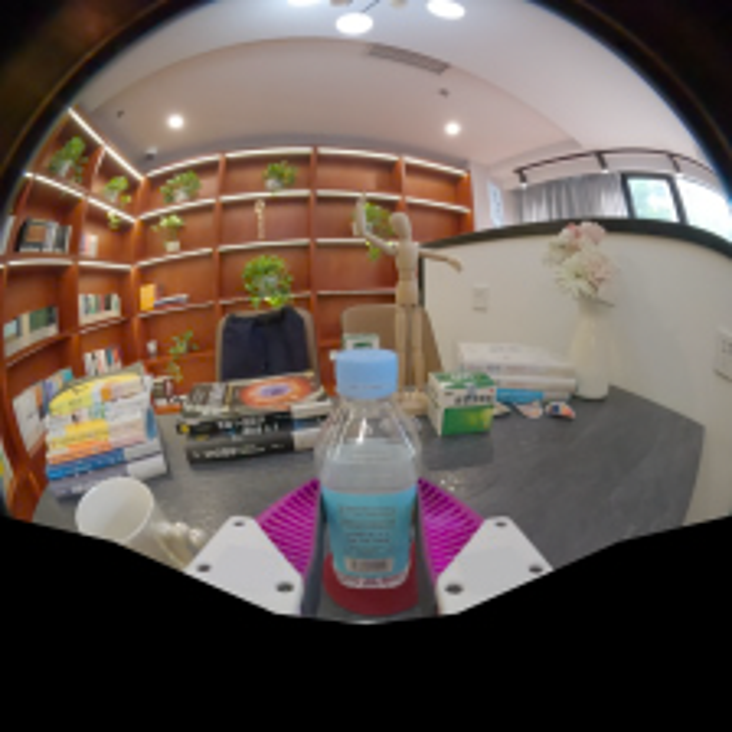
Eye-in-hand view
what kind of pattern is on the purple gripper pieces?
rows of ridges or slots
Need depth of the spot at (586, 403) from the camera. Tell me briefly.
Approximately 47.1 centimeters.
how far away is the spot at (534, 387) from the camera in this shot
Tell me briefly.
Around 47.3 centimeters.
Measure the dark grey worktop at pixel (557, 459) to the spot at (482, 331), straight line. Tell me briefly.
About 79.1 centimeters.
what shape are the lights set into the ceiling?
round
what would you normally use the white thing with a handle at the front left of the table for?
drinking hot drinks
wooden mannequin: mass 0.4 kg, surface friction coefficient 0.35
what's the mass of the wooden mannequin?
the wooden mannequin has a mass of 0.4 kg.
